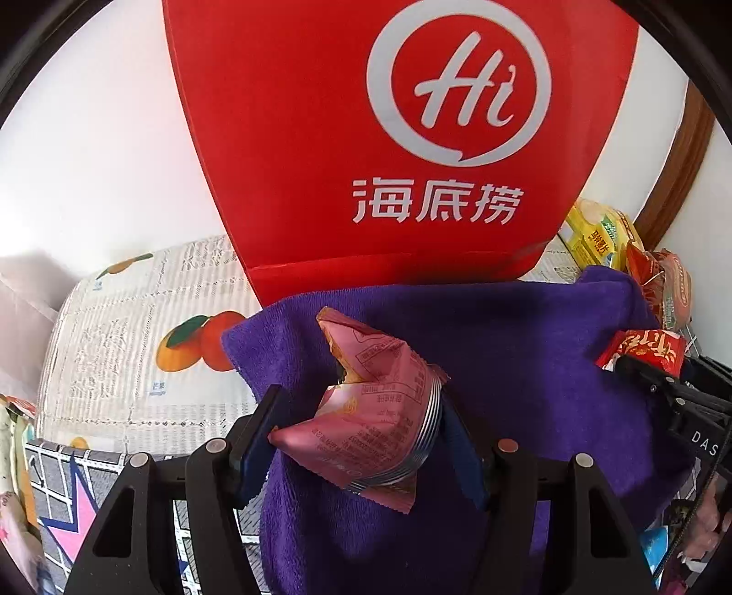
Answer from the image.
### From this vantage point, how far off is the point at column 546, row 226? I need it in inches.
6.1 inches

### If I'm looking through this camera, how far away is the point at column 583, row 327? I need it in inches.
7.3 inches

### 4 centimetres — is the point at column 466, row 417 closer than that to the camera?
no

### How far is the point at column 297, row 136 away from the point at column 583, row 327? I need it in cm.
24.7 centimetres

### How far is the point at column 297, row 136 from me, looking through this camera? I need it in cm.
9.3 centimetres

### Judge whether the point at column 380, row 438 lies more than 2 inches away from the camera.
yes

